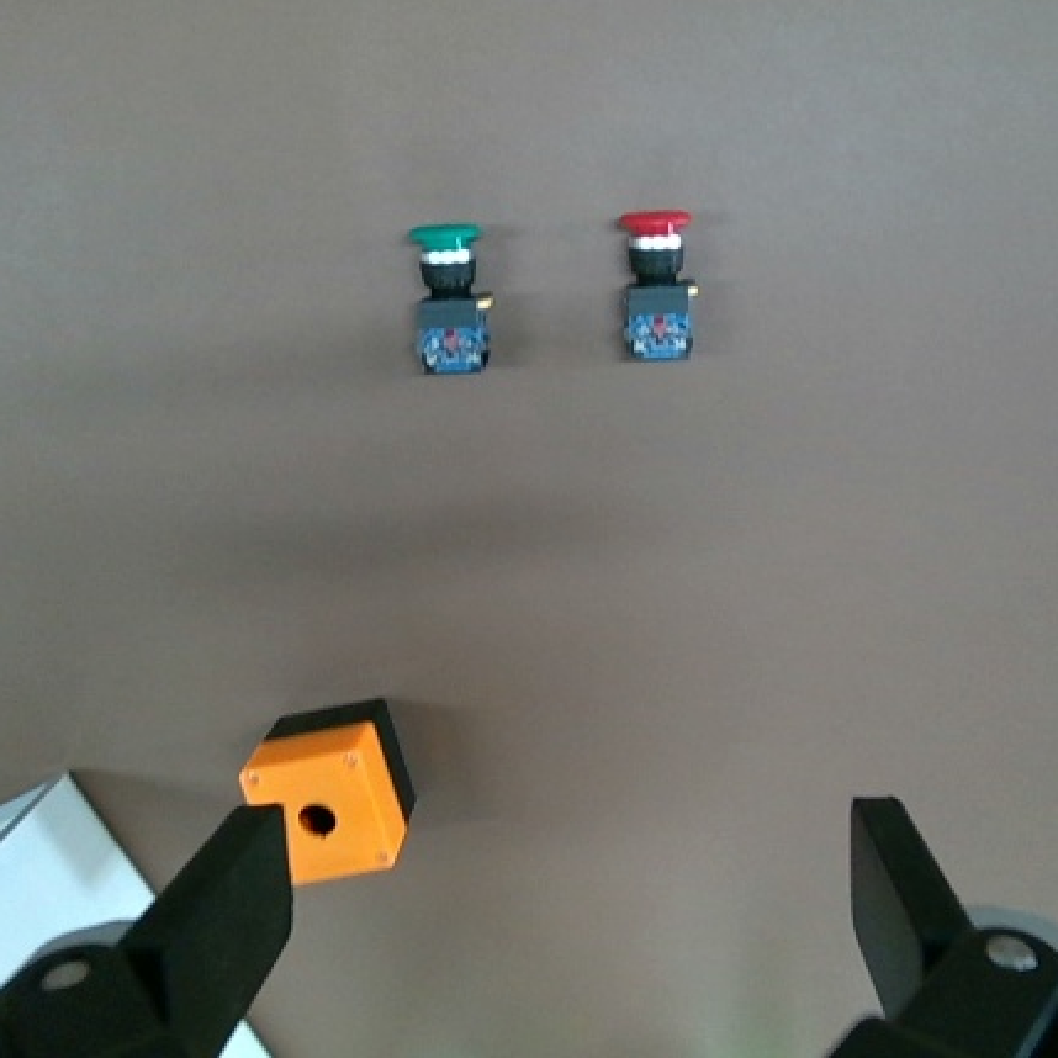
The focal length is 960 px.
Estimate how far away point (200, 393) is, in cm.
54.9
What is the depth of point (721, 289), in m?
0.54
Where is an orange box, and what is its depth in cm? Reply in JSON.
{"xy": [329, 763], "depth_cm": 54.5}
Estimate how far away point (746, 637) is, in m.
0.59
